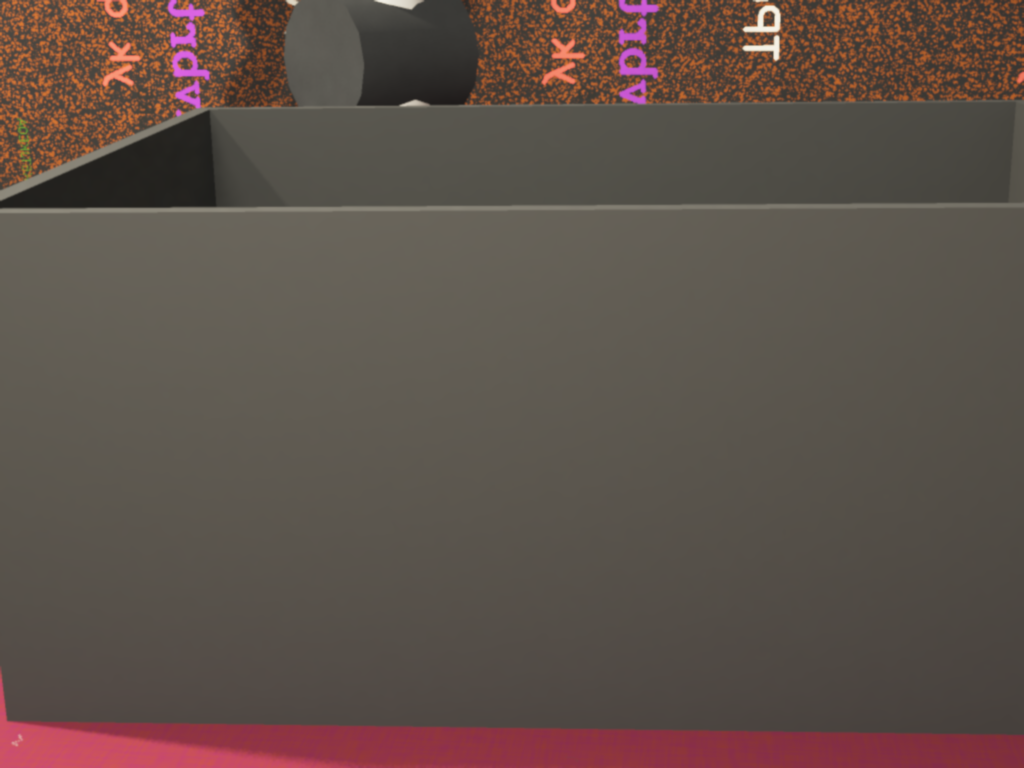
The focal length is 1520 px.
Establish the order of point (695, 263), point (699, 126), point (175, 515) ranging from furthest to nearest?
1. point (699, 126)
2. point (175, 515)
3. point (695, 263)

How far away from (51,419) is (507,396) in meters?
0.143

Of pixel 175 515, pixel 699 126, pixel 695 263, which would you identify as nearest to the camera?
pixel 695 263

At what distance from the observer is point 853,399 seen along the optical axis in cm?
45.8

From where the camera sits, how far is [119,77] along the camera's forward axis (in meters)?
1.196

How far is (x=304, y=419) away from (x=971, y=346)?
0.664 feet

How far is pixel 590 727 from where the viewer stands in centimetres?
49.3

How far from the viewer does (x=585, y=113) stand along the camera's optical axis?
72.7 centimetres

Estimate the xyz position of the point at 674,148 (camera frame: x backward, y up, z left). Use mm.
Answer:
(-729, 113, -78)

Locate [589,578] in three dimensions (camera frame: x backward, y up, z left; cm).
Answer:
(-47.9, -6.1, -2.4)

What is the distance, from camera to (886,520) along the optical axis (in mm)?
468

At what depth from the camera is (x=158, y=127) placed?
66.6 centimetres

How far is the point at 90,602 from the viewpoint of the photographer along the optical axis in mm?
490

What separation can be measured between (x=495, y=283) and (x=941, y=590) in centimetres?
16.9

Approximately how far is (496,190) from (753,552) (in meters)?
0.315

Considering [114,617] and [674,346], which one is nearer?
[674,346]

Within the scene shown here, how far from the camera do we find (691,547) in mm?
474

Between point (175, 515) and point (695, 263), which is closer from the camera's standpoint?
point (695, 263)

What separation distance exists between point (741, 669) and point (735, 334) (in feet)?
0.362

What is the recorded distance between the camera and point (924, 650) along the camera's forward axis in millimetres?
479

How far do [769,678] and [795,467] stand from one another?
0.235ft

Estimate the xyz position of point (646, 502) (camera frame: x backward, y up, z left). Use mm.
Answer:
(-470, -37, -42)
